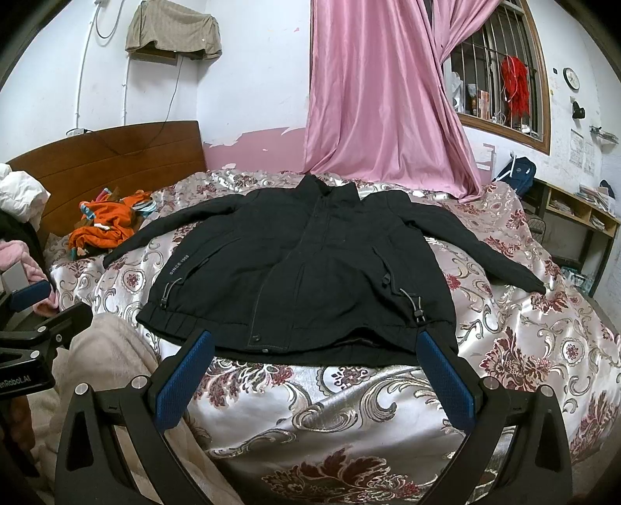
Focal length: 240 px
which is deeper the surface at x=207, y=400 or the surface at x=503, y=246
(A) the surface at x=503, y=246
(B) the surface at x=207, y=400
(A)
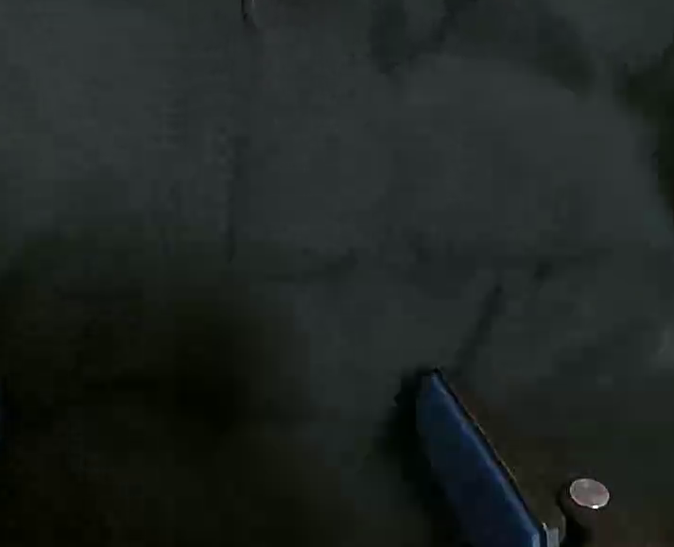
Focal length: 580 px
which is deeper the surface at x=143, y=0 or the surface at x=539, y=9
(A) the surface at x=539, y=9
(B) the surface at x=143, y=0
(A)
